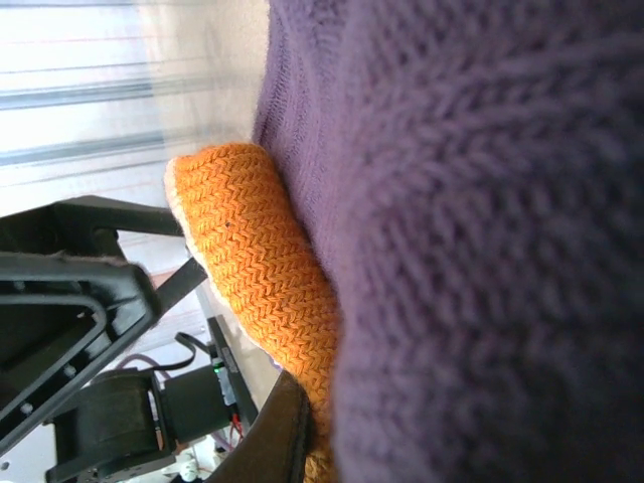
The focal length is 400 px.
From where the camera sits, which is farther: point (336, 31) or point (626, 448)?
point (336, 31)

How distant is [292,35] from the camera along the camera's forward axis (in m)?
0.080

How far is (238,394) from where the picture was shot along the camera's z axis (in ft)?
1.135

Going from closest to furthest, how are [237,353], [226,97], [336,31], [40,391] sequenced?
[336,31] → [40,391] → [226,97] → [237,353]

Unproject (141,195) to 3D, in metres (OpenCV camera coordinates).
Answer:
(-0.271, -0.066, 0.601)

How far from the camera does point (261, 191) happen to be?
0.285ft

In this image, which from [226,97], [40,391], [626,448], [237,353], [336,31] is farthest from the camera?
[237,353]

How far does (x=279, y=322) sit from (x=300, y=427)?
2.1cm

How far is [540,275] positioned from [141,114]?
0.618 m

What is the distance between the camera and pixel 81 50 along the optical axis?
1.670 ft

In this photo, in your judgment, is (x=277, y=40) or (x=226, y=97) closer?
(x=277, y=40)

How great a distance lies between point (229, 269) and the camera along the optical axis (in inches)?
3.23

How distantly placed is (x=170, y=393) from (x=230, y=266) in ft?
1.143

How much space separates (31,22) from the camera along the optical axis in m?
0.481

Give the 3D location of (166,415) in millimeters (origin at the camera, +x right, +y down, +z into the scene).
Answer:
(-142, 163, 364)

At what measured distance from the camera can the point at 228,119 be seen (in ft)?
0.549

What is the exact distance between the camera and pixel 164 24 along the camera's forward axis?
0.914 feet

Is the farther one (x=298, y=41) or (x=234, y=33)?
(x=234, y=33)

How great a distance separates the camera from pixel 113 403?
345mm

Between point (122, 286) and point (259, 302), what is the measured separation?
0.043 meters

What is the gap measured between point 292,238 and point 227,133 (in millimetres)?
108

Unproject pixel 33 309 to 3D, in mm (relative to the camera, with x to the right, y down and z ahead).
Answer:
(-91, 22, 125)

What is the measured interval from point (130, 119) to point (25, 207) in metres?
0.189
